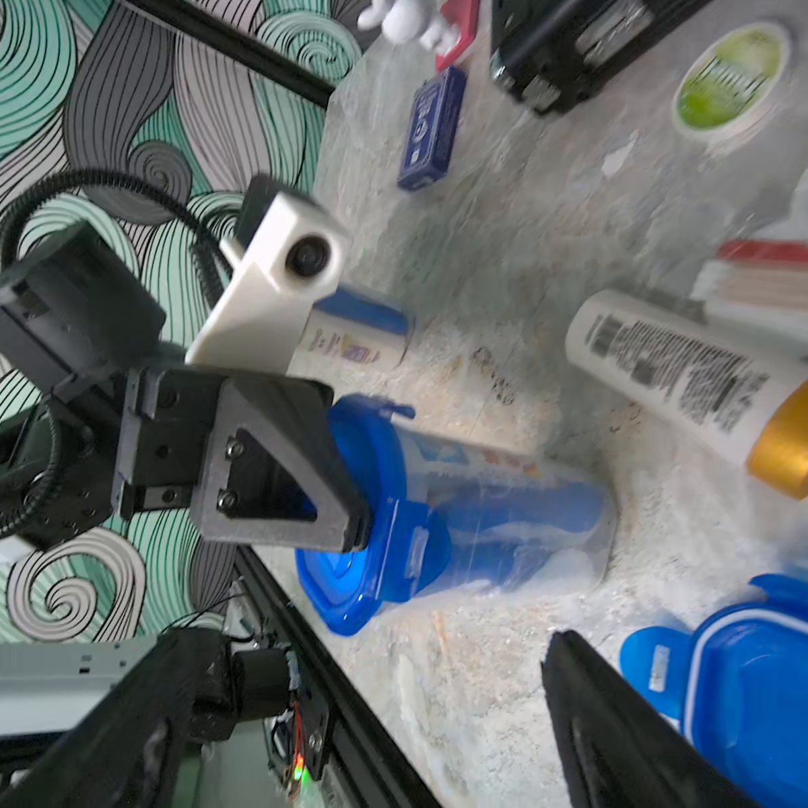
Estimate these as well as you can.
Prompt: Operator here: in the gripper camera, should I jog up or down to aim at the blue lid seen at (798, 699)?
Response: Aiming the end effector at the blue lid seen at (798, 699) requires, in the camera image, a move down.

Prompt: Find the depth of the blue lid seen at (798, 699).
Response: The distance from the camera to the blue lid seen at (798, 699) comes out to 15.9 cm.

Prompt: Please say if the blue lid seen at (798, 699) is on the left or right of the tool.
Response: Relative to my fingers, the blue lid seen at (798, 699) is on my right.

